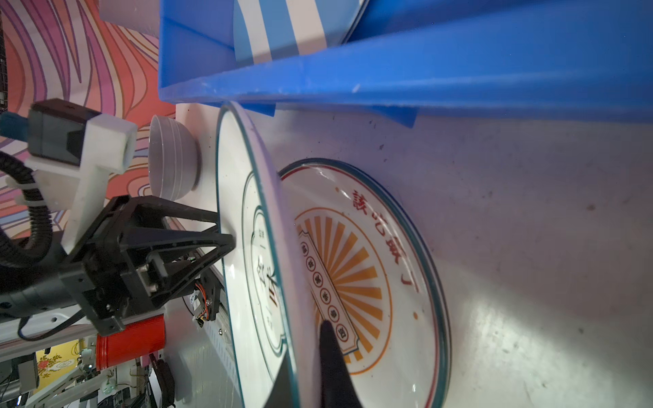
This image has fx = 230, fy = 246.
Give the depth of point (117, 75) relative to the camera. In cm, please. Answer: 54.1 centimetres or so.
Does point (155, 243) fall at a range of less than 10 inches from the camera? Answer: yep
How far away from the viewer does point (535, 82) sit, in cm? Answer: About 3.7 centimetres.
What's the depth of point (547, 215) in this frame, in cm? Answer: Looks like 10.2 centimetres.
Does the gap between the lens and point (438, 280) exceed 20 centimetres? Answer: nope
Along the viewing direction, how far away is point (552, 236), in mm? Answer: Looks like 101 millimetres.
